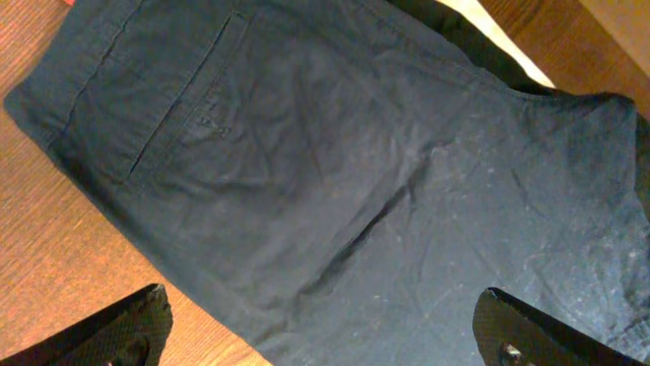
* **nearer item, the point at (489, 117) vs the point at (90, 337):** point at (90, 337)
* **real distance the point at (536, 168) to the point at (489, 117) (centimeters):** 6
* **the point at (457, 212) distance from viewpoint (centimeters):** 27
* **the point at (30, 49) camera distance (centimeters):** 24
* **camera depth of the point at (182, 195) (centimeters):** 25
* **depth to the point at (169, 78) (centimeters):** 24
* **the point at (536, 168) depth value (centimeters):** 27
